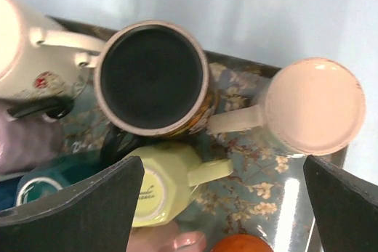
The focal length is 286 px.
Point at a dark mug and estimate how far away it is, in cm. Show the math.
Pixel: (150, 78)
Edges: (143, 22), (162, 137)
Size in pixels = √((162 − 143)² + (137 − 22)²) = 117 px
Real size ≈ 10.2 cm
Distance from the camera = focal length × real size ÷ size in pixels = 286 × 10.2 ÷ 117 = 24.9 cm
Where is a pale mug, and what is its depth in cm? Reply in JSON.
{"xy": [316, 105], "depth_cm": 21.0}
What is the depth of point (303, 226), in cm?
34.6
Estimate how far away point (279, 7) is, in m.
0.36
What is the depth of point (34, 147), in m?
0.32
